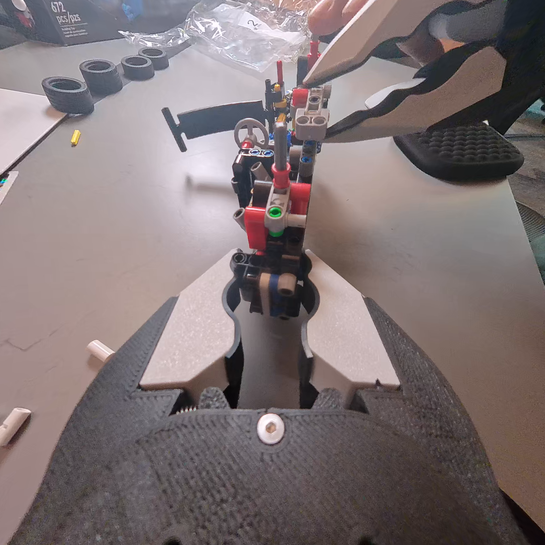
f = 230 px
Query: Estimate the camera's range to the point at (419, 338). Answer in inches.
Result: Somewhere near 7.4 inches.
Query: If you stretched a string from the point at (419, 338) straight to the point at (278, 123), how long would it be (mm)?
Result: Straight line: 192 millimetres.
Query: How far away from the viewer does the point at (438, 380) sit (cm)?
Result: I'd say 6.4 centimetres.
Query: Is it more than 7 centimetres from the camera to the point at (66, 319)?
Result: yep
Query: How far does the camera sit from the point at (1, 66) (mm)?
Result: It's roughly 313 millimetres from the lens.
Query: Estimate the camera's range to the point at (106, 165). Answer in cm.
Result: 24.3 centimetres or so.
